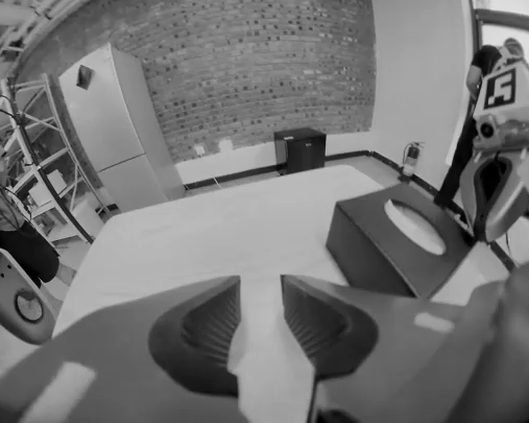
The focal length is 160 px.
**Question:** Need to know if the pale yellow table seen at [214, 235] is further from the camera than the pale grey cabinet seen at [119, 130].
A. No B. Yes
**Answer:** A

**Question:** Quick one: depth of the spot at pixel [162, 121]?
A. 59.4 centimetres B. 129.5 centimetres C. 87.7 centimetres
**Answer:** B

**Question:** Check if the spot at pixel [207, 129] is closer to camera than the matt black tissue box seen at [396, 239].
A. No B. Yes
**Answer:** A

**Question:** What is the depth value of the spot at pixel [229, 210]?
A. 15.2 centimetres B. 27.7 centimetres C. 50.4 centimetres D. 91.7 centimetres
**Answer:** B

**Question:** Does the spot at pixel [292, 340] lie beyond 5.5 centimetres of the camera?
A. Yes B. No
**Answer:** A

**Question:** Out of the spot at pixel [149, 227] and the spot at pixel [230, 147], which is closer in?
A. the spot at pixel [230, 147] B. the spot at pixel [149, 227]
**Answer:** B

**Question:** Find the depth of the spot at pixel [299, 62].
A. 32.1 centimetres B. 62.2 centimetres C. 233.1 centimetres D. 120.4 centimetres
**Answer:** D

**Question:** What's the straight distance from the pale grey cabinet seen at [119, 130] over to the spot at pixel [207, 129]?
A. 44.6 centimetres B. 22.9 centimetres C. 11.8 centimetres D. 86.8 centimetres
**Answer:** D

